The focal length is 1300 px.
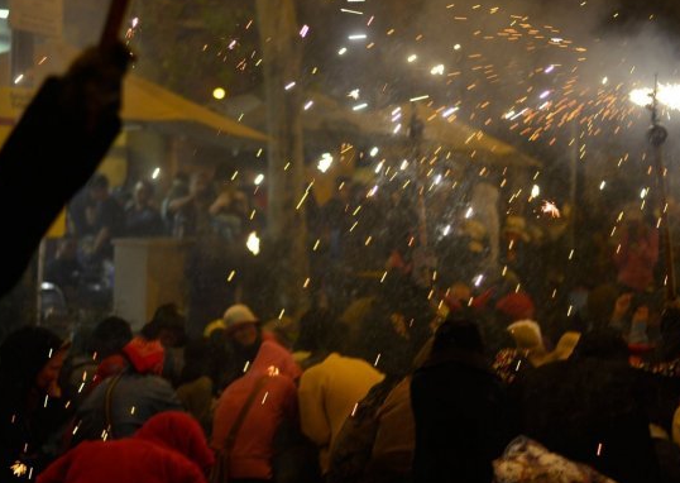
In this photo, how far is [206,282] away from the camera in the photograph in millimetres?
13648

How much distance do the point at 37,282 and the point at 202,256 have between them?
12.0 feet

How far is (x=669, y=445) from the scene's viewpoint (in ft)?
26.6

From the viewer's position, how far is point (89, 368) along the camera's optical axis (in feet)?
28.3

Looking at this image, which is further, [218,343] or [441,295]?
[441,295]

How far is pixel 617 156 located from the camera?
17233mm

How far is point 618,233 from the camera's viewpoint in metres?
14.3

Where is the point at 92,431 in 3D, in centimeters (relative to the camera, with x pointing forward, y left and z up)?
(687, 131, -101)

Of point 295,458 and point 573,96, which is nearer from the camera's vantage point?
point 295,458

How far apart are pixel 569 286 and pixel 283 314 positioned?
302cm

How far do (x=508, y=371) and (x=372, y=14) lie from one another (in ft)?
35.7

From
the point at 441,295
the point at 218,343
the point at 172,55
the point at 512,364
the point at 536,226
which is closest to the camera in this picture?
the point at 512,364

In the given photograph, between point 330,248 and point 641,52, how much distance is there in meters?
4.46

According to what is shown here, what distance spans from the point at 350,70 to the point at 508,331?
10951mm

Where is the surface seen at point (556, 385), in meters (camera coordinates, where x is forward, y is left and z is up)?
(6.35, -1.05, -0.69)

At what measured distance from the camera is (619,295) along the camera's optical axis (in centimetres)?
1189

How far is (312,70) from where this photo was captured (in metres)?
19.1

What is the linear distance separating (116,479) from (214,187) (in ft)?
37.4

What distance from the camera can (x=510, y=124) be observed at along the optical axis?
19312 mm

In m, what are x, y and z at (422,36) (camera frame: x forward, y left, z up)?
(16.75, -1.06, 2.63)

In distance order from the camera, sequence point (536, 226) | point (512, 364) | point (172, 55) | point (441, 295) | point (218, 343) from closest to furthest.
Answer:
point (512, 364) < point (218, 343) < point (441, 295) < point (536, 226) < point (172, 55)

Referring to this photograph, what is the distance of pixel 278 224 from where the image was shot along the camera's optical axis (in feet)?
50.2

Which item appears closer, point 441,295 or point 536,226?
point 441,295
